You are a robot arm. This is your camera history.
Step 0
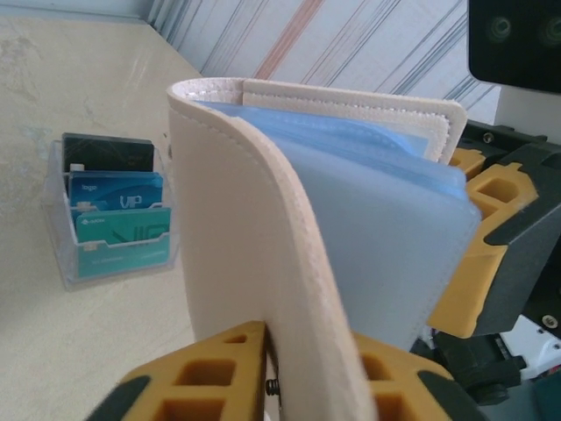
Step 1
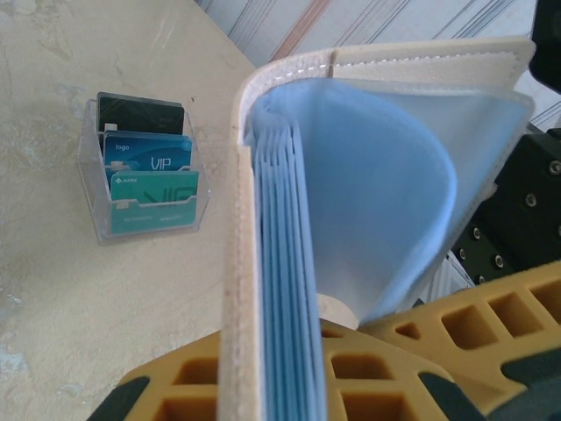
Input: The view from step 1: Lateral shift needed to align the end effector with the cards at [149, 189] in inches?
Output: 5 in left
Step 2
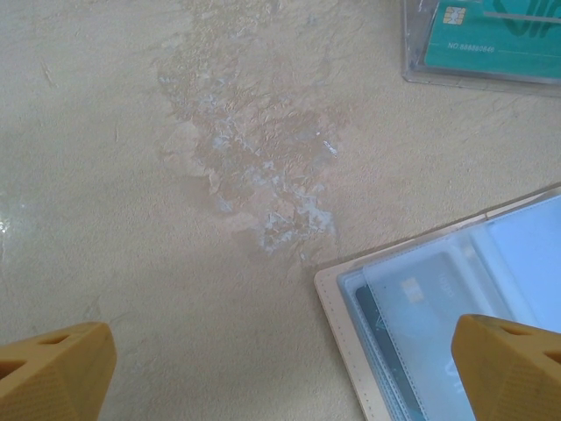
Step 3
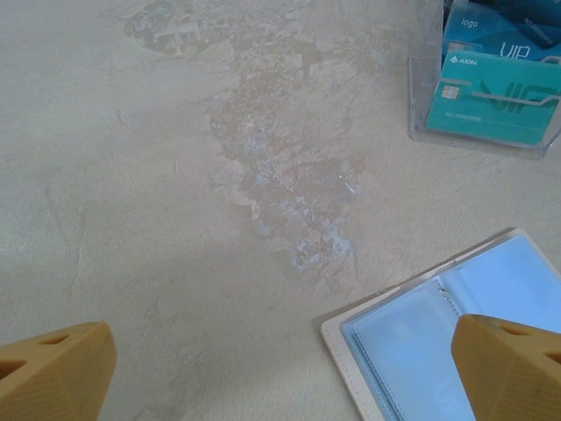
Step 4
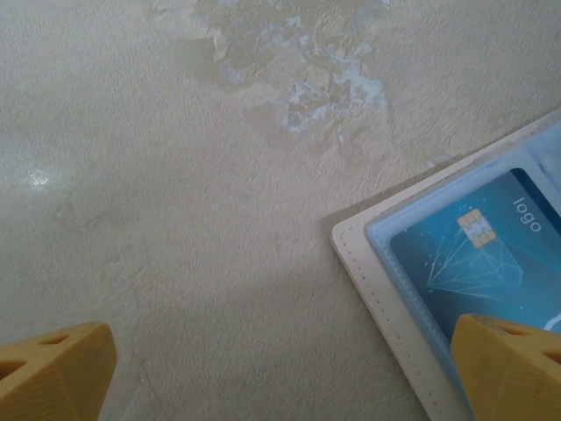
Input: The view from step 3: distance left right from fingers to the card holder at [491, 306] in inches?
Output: 5 in right
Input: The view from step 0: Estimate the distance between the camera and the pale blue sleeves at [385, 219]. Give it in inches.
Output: 4 in
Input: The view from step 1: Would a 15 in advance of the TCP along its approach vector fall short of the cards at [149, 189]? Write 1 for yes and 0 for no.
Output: 0
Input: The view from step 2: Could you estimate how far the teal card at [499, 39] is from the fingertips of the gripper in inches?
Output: 8 in
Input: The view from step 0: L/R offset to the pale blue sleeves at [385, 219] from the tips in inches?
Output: 1 in right
